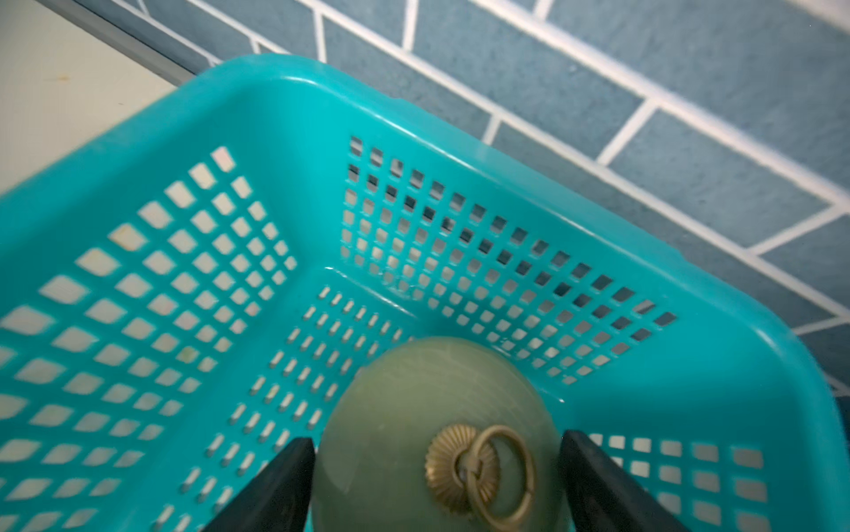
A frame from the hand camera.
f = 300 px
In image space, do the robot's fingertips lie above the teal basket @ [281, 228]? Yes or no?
No.
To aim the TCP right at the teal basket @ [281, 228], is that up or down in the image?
Up, in the camera frame.
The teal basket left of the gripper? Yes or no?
Yes
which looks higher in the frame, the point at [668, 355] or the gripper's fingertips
In the frame, the point at [668, 355] appears higher than the gripper's fingertips.
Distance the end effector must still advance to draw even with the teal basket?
Something like 91 mm.
